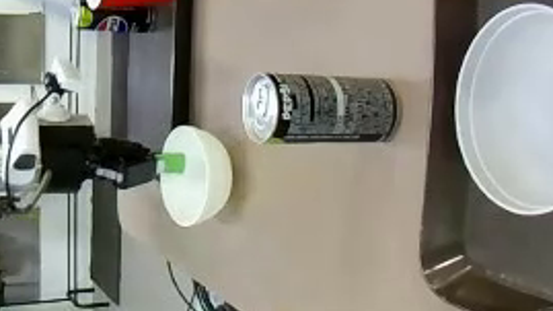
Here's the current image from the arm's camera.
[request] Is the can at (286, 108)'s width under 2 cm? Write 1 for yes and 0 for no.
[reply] 0
